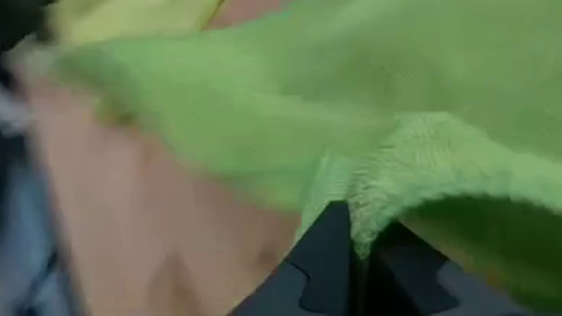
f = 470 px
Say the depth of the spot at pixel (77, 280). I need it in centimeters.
~36.5 centimeters

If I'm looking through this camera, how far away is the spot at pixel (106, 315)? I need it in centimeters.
~32.8 centimeters

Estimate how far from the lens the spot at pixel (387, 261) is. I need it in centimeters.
~7.5 centimeters

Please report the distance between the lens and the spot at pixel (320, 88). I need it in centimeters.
~24.4 centimeters

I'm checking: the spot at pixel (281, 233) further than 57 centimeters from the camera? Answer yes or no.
no

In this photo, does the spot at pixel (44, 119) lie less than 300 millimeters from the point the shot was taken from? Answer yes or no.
no

